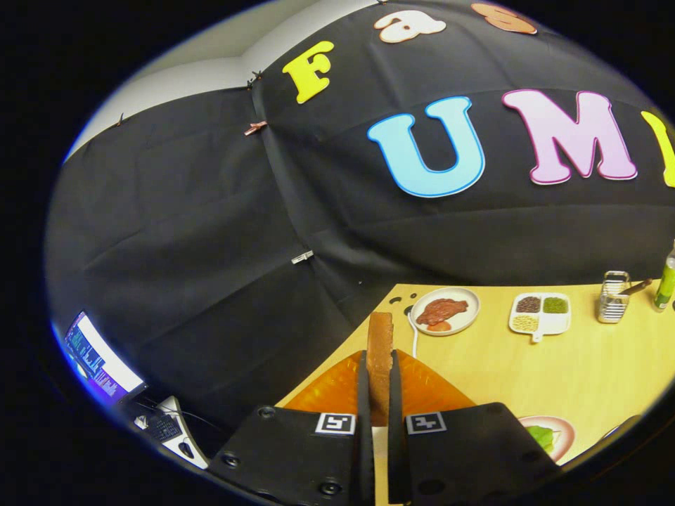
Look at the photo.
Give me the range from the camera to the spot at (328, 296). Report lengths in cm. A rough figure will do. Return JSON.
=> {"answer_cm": 101}
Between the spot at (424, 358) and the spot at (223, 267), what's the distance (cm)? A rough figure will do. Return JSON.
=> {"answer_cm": 73}
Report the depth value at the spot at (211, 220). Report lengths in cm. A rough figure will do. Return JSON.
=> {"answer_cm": 77}
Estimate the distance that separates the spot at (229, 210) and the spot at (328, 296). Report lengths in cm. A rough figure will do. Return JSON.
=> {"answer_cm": 59}
